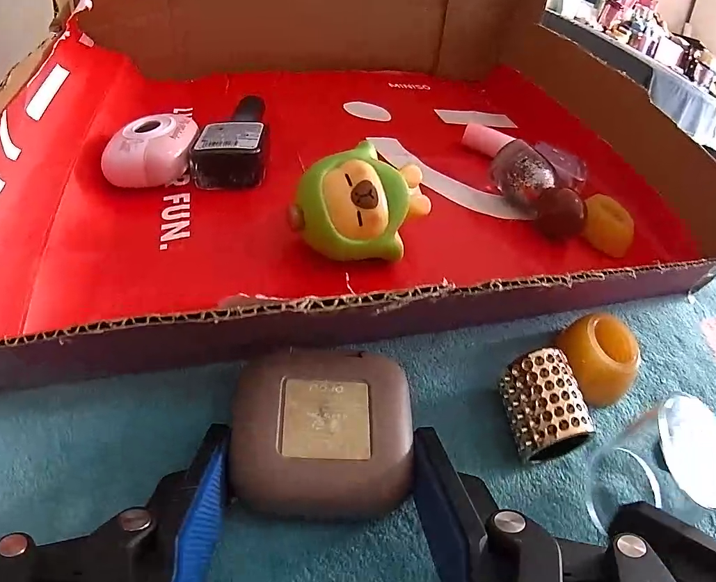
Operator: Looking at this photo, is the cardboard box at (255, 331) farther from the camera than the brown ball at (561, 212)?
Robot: no
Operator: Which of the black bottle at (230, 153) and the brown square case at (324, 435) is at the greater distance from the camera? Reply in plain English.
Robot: Of the black bottle at (230, 153) and the brown square case at (324, 435), the more remote from the camera is the black bottle.
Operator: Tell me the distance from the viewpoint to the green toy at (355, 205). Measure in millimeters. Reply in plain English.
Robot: The depth at the green toy at (355, 205) is 146 mm.
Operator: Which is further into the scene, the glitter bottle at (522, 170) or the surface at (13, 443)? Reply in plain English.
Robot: Of the pair the glitter bottle at (522, 170) and the surface at (13, 443), the one farther out is the glitter bottle at (522, 170).
